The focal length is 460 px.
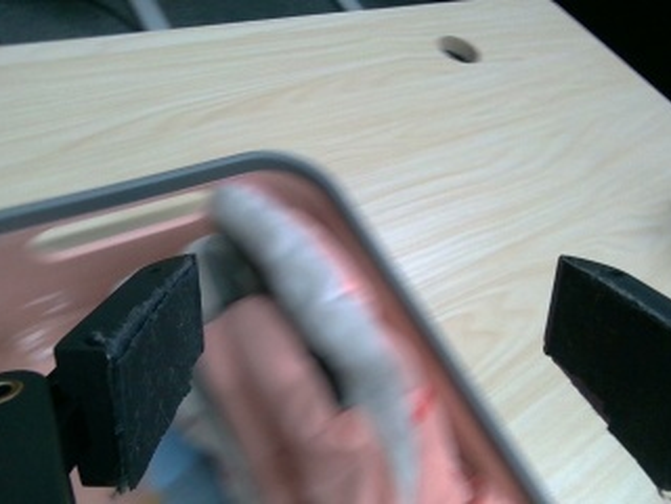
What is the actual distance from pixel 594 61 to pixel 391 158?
37.5 centimetres

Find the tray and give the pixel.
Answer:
(103, 194)

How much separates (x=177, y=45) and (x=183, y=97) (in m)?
0.066

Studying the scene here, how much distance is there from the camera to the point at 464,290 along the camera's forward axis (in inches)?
13.02

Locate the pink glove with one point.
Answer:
[311,347]

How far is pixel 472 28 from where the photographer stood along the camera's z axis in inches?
21.32

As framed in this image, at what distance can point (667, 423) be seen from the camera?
6.8 cm

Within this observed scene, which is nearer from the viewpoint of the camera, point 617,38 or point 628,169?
point 628,169

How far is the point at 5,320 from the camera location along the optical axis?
23.1 cm

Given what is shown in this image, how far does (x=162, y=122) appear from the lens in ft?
1.138

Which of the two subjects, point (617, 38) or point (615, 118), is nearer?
point (615, 118)

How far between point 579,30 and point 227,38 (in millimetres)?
481

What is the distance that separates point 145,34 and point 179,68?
50 millimetres

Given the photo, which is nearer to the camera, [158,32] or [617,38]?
[158,32]

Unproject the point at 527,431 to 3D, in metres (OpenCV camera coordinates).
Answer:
(0.121, 0.113, 0.285)

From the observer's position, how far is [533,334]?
32.6cm

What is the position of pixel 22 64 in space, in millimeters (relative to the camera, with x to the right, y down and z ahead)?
(-238, -142, 343)

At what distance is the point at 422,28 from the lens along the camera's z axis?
511 mm

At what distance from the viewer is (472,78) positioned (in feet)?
1.589
